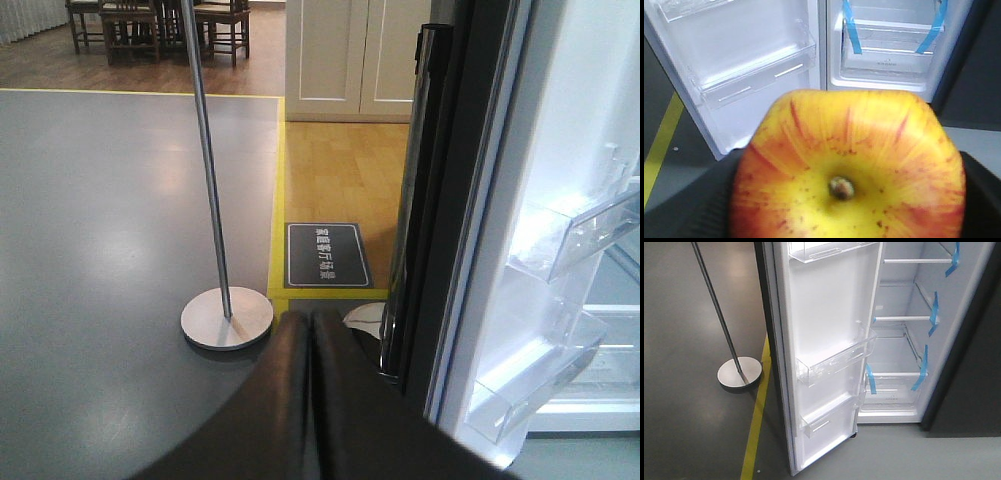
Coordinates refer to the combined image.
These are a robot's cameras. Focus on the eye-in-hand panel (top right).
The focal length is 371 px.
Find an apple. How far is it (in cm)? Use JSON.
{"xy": [847, 178], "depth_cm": 8.6}
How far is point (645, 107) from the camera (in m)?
1.317
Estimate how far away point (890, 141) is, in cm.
9.5
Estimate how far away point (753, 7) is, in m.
0.774
